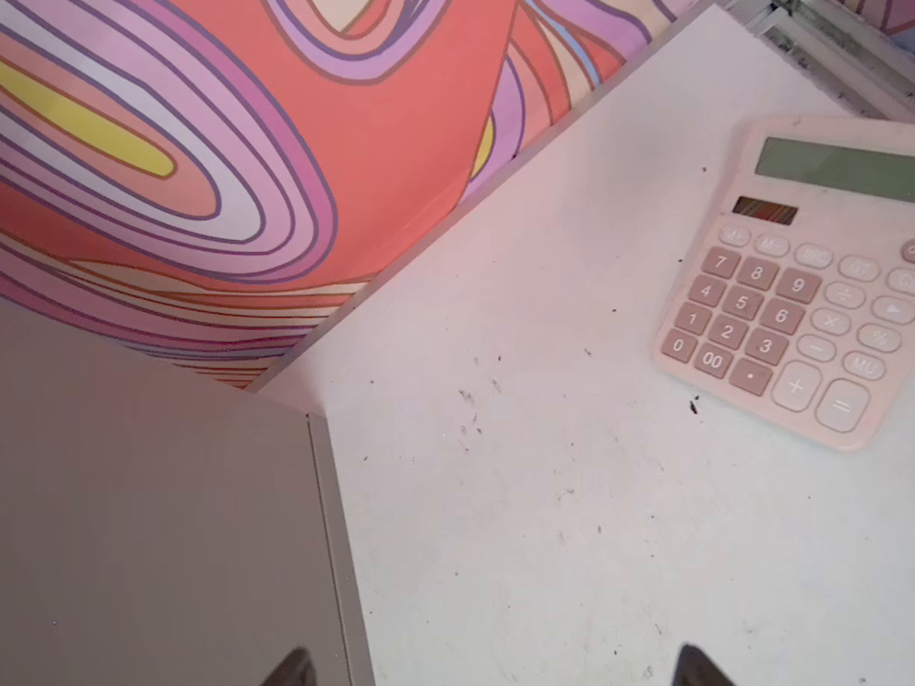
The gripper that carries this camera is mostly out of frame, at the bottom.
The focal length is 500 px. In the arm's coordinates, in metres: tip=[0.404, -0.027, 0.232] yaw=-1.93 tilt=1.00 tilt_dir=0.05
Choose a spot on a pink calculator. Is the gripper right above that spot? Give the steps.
Pink calculator: at (830, 257)
Where the gripper would land: (696, 640)
Offset right in the image ≈ 0.101 m
Offset up in the image ≈ 0.172 m
Image right, in the arm's axes = (cos(yaw), sin(yaw)) = (cos(-1.93), sin(-1.93)) = (-0.352, -0.936)
Image up, in the arm's axes = (-sin(yaw), cos(yaw)) = (0.936, -0.352)
Move = offset right * image right + offset up * image up = 0.101 * (-0.352, -0.936) + 0.172 * (0.936, -0.352) = (0.125, -0.155) m
Target = tip + move = (0.404, -0.027) + (0.125, -0.155) = (0.529, -0.182) m
Distance to move = sqrt(0.125^2 + (-0.155)^2) = 0.199 m
Lined up (within 0.02 m)? 0.199 >= 0.02, so no
